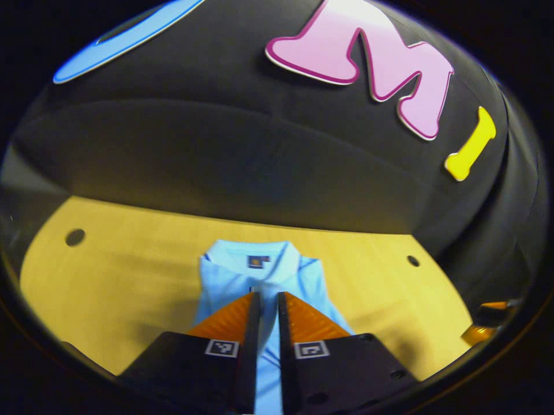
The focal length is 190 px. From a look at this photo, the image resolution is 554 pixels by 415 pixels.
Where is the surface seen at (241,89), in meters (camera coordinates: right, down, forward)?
(-0.038, -0.145, 0.160)

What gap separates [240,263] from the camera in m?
0.284

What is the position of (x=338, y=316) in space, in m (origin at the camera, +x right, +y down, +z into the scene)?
(0.091, 0.183, 0.221)

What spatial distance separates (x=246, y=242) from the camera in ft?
1.093

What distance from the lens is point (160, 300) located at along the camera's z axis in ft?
0.604

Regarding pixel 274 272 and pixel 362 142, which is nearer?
pixel 362 142

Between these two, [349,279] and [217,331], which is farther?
[349,279]

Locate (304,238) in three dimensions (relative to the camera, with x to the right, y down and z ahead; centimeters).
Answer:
(5.6, 7.3, 37.8)

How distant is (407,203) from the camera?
0.370 m

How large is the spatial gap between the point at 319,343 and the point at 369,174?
29.6cm

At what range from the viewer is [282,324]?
87 millimetres

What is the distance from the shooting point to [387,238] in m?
0.458

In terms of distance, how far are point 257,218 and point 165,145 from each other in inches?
8.61

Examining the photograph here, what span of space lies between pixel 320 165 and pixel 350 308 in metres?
0.261

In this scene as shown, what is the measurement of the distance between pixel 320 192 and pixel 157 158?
0.260m

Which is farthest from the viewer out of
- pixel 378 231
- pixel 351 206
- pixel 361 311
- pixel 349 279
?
pixel 378 231

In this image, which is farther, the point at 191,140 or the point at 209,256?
the point at 209,256

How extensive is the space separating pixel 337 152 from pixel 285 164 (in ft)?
0.253

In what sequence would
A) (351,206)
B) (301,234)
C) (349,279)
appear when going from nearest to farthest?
(349,279)
(351,206)
(301,234)

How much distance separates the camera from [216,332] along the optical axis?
0.071 metres

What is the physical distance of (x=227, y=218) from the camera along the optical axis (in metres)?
0.345

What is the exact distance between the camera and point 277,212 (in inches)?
13.39

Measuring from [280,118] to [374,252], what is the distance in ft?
1.252
